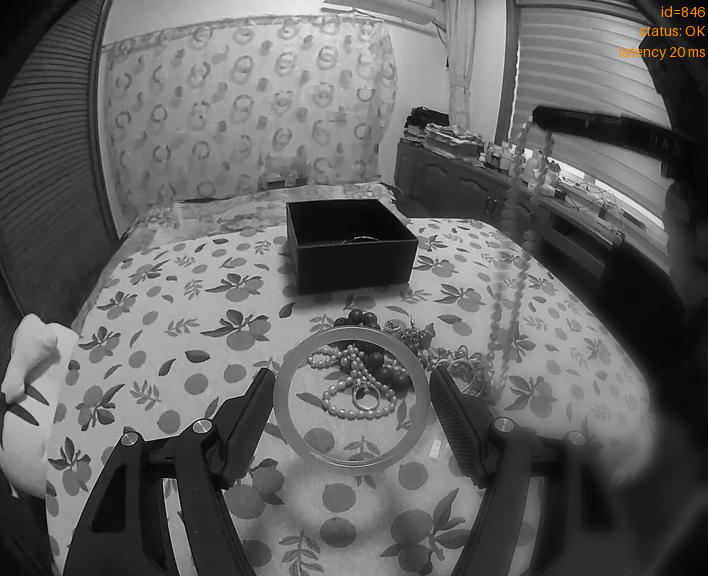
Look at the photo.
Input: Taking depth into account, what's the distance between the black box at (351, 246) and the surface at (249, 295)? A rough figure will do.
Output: 118 mm
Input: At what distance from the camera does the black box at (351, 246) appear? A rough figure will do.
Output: 258 mm
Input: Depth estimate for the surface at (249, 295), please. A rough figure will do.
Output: 274 mm
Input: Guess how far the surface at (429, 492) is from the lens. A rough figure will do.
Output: 140 mm
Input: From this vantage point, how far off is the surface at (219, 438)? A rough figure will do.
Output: 70 mm
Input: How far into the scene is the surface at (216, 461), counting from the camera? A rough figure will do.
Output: 61 mm
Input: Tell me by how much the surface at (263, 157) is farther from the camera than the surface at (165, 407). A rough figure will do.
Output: 1636 mm
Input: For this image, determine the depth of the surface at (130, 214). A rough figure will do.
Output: 1548 mm
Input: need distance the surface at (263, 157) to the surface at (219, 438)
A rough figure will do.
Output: 2177 mm
